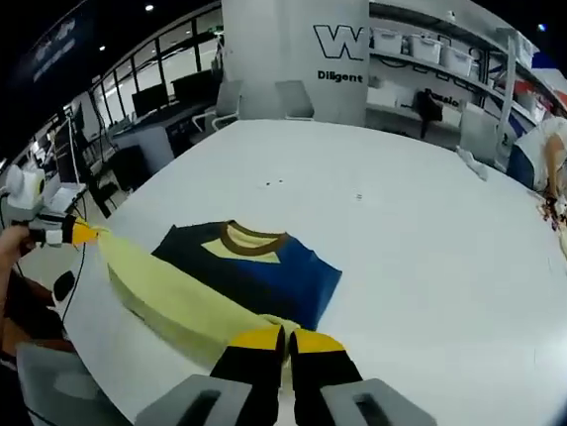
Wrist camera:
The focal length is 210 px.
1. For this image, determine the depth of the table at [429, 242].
Its depth is about 13.7 inches.
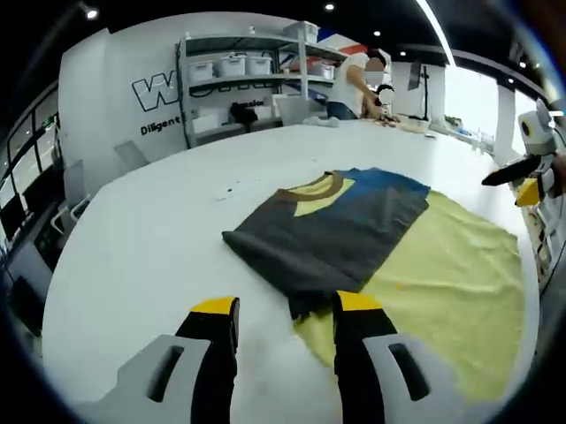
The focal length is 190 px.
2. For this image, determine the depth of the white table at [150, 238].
Its depth is about 9.2 inches.
